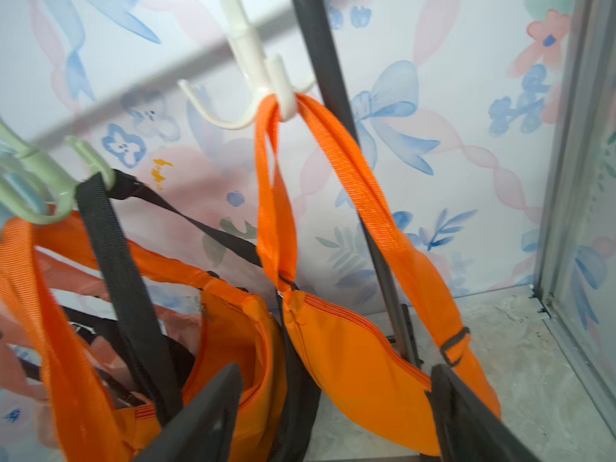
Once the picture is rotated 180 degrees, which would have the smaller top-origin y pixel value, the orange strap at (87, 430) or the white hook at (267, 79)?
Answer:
the orange strap
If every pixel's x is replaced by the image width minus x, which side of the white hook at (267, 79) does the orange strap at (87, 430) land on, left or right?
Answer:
right
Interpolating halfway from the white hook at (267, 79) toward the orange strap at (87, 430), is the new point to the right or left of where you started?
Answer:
left
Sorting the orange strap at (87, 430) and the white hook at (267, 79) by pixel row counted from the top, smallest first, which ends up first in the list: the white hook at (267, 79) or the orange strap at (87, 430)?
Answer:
the white hook
